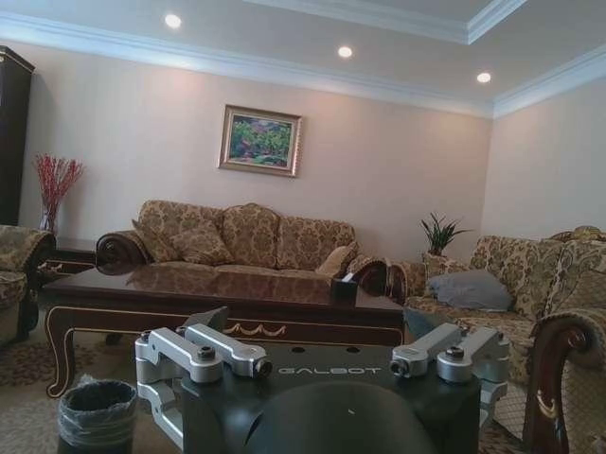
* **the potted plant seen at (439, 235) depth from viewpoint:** 3800 millimeters
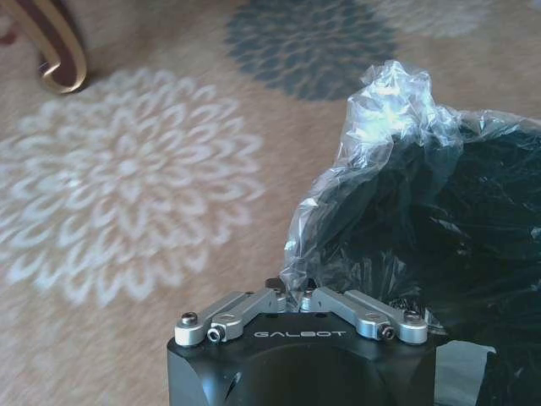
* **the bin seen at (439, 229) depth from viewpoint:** 229 millimeters
